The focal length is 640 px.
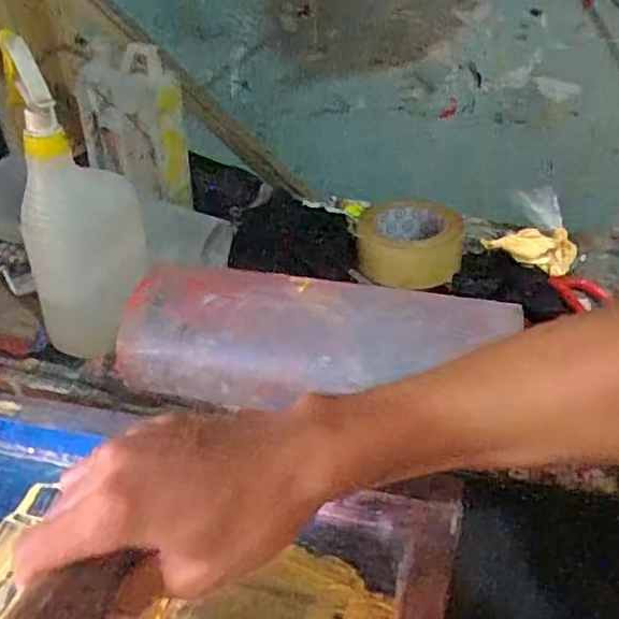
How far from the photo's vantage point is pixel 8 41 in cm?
49.4

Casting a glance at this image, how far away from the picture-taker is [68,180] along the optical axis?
0.514 m

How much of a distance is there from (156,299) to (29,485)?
158 mm

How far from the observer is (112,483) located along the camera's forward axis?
0.895ft

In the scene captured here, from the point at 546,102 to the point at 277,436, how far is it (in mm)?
833

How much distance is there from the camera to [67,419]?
0.489m

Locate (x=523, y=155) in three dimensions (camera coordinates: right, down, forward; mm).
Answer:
(361, -260, 1050)

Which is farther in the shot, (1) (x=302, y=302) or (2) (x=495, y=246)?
(2) (x=495, y=246)

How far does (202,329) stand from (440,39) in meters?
0.645

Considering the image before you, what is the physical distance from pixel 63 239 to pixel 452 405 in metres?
0.354

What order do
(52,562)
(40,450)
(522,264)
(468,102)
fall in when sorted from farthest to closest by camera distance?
(468,102)
(522,264)
(40,450)
(52,562)

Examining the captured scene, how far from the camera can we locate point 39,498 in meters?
0.479

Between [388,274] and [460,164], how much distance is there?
1.787 ft

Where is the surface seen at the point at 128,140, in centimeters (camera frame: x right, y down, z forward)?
(-19.3, -18.2, 69.9)

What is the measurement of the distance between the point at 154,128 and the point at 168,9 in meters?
0.202

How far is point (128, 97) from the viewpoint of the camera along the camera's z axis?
0.673 metres

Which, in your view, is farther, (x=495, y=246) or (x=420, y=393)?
(x=495, y=246)

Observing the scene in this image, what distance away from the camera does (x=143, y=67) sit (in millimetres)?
690

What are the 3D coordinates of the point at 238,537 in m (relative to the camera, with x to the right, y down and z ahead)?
(-0.029, 0.094, 0.275)

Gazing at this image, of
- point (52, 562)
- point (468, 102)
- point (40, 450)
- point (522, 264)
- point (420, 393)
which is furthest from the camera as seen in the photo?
point (468, 102)

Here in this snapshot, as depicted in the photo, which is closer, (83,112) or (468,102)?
(83,112)

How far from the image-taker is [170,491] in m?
0.275

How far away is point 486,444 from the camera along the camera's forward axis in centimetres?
31.2
